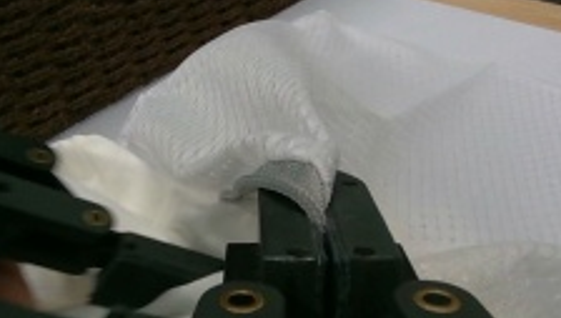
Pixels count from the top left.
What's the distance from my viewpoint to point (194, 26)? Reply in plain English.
The camera is separated from point (194, 26) by 15.0 inches.
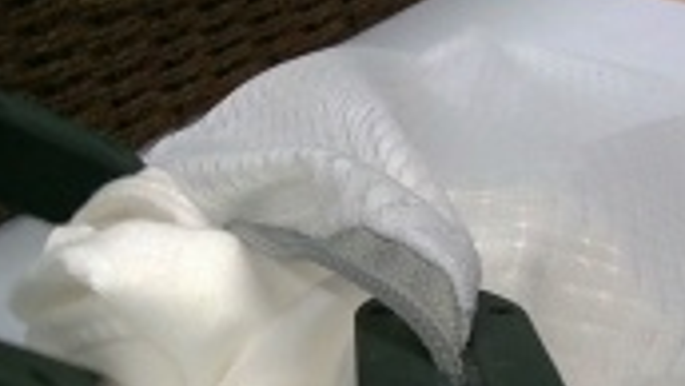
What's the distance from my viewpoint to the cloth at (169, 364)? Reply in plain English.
The camera is separated from the cloth at (169, 364) by 5.5 inches.
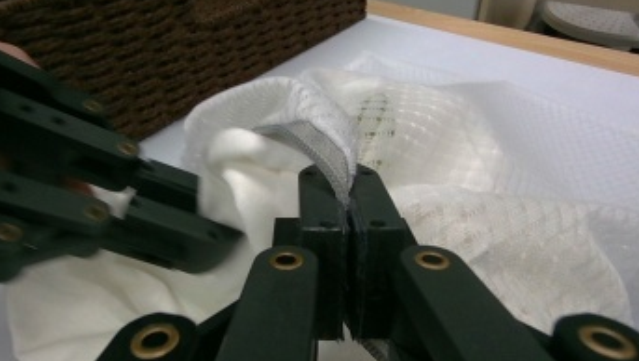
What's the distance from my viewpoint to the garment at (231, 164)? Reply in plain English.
The camera is separated from the garment at (231, 164) by 4.9 inches.
